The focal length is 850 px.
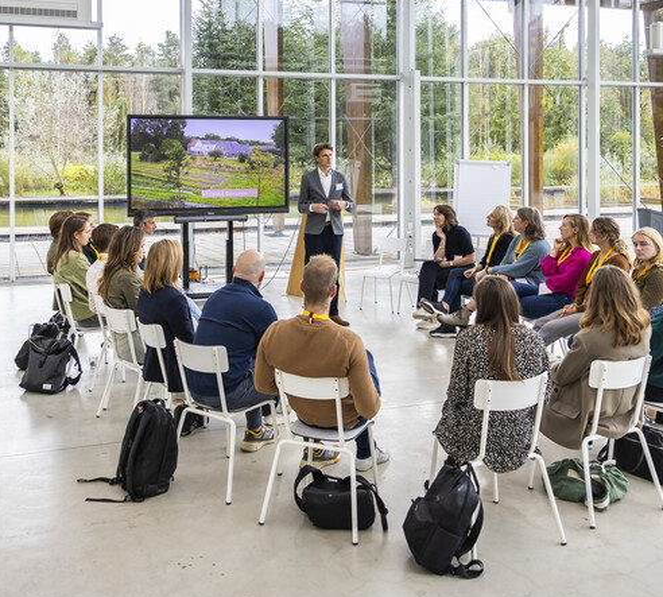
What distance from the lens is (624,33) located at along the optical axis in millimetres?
14037

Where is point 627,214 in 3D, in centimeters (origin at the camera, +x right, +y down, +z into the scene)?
(488, -138, 1414)

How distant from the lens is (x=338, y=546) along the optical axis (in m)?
3.62

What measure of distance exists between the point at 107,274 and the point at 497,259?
3.88 m

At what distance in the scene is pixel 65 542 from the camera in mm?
3646

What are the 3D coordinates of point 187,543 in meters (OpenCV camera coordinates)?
(-0.61, 1.05, 3.65)

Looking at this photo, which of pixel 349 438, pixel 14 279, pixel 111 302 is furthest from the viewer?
pixel 14 279

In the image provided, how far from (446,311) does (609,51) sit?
25.4 feet

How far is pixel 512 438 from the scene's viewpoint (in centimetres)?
370

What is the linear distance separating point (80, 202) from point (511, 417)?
31.2ft

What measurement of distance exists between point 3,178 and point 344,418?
9188 mm

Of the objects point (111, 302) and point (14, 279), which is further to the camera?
point (14, 279)

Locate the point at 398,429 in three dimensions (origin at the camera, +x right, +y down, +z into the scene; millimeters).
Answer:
(412, 807, 5279)

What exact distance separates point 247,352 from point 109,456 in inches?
40.8

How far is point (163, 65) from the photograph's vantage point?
1208 cm

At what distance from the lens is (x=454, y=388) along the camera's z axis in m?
3.77

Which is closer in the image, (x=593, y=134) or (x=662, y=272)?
(x=662, y=272)

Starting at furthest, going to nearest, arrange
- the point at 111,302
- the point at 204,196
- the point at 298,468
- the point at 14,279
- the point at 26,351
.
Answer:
the point at 14,279 → the point at 204,196 → the point at 26,351 → the point at 111,302 → the point at 298,468

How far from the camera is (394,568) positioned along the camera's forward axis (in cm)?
341

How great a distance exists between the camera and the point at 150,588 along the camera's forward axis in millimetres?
3242

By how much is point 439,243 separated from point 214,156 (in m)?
3.02

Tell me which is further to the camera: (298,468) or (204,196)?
(204,196)

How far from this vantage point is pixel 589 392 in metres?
4.00
